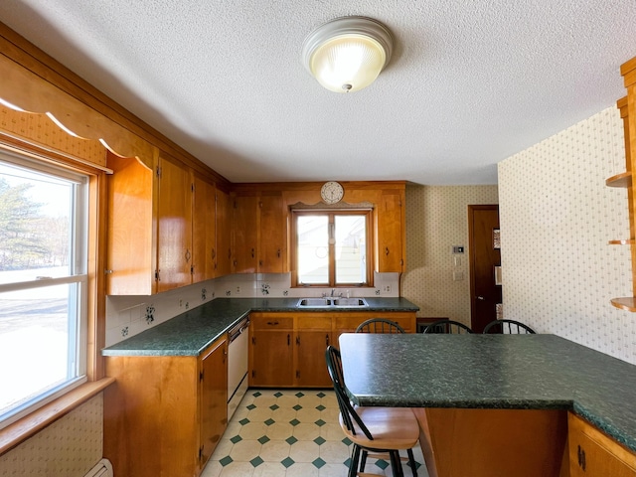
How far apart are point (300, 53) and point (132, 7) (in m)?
0.58

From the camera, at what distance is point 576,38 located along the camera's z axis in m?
1.07

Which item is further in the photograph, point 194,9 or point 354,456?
point 354,456

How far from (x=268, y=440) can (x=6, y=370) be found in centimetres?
170

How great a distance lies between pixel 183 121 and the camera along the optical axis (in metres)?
1.78

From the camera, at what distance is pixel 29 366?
1.47 m

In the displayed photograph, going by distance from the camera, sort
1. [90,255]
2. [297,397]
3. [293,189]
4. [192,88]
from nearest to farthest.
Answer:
[192,88] < [90,255] < [297,397] < [293,189]

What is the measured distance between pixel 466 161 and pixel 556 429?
2.09 metres

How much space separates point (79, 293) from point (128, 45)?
1.46 m

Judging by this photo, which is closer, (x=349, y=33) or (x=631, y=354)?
(x=349, y=33)

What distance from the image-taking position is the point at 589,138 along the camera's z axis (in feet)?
5.72

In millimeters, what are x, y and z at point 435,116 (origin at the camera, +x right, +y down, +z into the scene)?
(716, -740, 1721)

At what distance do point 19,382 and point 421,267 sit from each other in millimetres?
3618

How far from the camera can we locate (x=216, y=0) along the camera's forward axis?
90cm

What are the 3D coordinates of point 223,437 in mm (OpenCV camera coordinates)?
(-758, 1592, 2260)

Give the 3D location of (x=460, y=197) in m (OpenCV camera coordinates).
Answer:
(1.84, -0.53, 3.64)

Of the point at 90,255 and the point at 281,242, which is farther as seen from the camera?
the point at 281,242

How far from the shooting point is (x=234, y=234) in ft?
11.4

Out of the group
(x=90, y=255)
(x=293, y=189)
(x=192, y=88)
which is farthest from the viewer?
(x=293, y=189)

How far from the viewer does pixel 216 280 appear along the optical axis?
3.61 metres

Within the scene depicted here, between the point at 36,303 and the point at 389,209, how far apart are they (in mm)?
3072

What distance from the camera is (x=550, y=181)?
6.77 ft

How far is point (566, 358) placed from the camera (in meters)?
1.64
